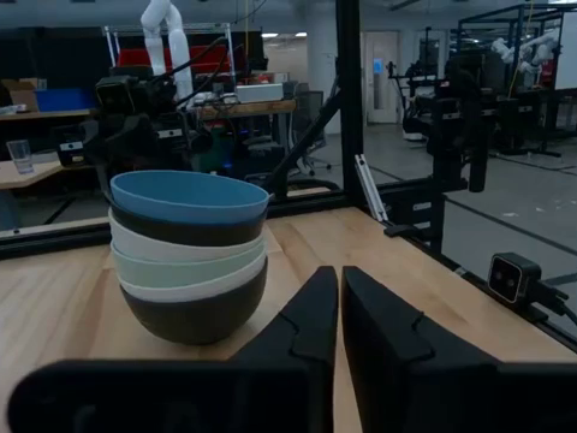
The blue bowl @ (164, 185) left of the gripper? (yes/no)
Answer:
yes
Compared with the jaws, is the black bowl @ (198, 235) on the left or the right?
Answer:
Left.
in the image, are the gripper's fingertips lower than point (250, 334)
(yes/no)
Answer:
No.
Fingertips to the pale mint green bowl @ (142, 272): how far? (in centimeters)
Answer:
The fingertips are 28.7 centimeters from the pale mint green bowl @ (142, 272).
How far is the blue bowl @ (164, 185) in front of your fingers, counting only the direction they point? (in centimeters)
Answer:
Estimated 30.8 centimeters.
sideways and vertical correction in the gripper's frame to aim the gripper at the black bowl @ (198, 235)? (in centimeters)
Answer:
In the gripper's frame, pointing the fingers straight at the black bowl @ (198, 235) calls for a shift of 10.5 centimeters to the left and 7.0 centimeters down.
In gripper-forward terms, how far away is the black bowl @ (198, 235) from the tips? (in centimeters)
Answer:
Close to 21.2 centimeters.
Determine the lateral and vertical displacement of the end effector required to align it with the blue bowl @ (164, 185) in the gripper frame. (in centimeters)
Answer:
To line the gripper up with the blue bowl @ (164, 185) in its own frame, it should move 16.7 centimeters to the left and 5.2 centimeters down.
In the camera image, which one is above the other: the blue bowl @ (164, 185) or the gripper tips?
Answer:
The blue bowl @ (164, 185) appears above the gripper tips in the camera image.
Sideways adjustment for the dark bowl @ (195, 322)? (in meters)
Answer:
Should be 0.118 meters to the left.
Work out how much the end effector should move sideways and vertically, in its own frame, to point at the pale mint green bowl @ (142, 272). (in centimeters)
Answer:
To line the gripper up with the pale mint green bowl @ (142, 272) in its own frame, it should move 16.0 centimeters to the left and 10.7 centimeters down.
